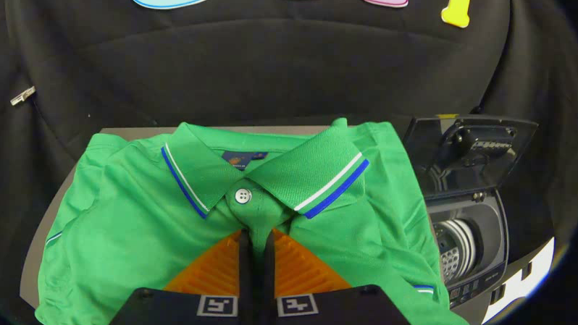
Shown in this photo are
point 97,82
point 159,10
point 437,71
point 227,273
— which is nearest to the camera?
point 227,273

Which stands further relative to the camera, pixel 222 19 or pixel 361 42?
pixel 361 42

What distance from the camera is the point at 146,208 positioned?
0.513 feet

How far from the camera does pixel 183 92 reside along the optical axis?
0.630 metres

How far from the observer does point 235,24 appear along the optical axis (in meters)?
0.488

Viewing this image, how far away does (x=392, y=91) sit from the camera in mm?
714

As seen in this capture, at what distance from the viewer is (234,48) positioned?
1.783 feet

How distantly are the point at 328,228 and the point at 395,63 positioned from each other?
0.691 metres

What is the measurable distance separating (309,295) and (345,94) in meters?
0.724

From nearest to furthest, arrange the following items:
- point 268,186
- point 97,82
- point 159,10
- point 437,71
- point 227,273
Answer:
1. point 227,273
2. point 268,186
3. point 159,10
4. point 97,82
5. point 437,71

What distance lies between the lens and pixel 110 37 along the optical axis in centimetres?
41.7

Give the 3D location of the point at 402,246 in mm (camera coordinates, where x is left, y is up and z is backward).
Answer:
(-83, -70, -147)

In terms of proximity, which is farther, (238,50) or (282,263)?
(238,50)

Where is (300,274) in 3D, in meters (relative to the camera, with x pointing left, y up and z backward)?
(-0.007, -0.059, -0.097)

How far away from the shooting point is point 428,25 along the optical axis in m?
0.511

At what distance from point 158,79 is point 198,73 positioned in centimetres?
12.7

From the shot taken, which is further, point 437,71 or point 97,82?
point 437,71

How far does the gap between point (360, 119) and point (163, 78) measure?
0.665 meters

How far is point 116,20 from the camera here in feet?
1.253

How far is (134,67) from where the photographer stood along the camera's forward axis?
52.3 cm

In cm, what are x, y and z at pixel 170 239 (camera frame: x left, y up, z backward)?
(8.0, -6.4, -14.4)

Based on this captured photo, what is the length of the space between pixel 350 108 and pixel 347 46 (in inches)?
9.69

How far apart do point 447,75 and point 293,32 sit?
1.936 ft
